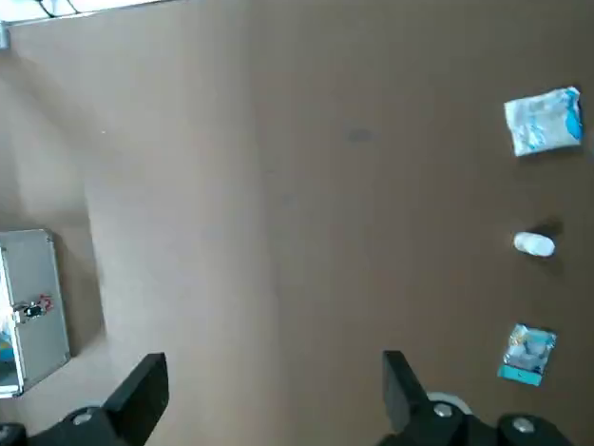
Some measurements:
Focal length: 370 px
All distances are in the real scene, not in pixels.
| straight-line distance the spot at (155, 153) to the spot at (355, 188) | 14 in |
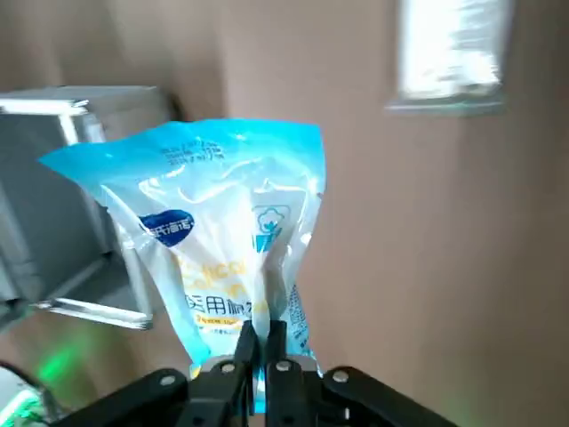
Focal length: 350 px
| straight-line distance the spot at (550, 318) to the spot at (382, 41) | 14 in |
